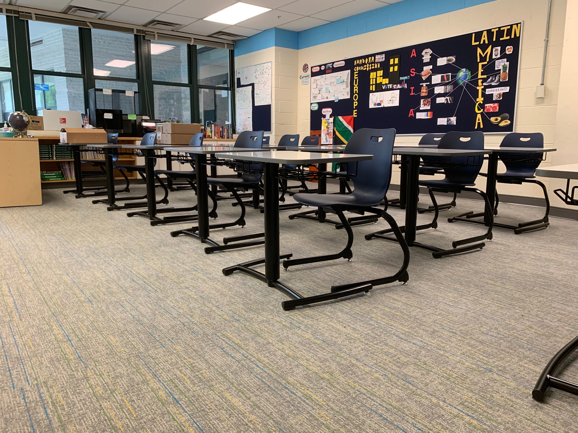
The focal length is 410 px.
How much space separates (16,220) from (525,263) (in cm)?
437

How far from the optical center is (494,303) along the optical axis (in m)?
2.00

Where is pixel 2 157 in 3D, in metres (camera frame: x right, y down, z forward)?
(-3.16, -0.65, 4.58)

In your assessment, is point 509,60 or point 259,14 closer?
point 509,60

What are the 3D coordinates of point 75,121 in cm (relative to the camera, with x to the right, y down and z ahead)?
(-337, -150, 656)

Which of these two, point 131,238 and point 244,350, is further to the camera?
point 131,238

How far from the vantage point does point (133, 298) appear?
2.06m

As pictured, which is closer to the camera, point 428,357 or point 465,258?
point 428,357

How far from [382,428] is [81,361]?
1052 mm

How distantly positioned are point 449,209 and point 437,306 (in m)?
2.95

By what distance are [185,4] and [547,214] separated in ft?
18.1

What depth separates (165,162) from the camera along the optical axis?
23.8 ft

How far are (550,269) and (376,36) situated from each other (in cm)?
494

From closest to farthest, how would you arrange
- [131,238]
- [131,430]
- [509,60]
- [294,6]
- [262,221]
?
[131,430] → [131,238] → [262,221] → [509,60] → [294,6]

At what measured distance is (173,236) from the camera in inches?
133

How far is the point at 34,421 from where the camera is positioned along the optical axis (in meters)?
1.16

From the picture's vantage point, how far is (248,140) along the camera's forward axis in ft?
12.8

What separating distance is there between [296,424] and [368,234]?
2.25 m

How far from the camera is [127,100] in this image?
24.6 feet

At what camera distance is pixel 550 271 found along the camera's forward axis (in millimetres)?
2498

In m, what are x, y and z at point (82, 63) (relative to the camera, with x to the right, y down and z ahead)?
(-3.50, -2.59, 7.01)

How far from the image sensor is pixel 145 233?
3.49 m

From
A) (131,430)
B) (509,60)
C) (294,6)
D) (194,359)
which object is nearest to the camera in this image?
(131,430)
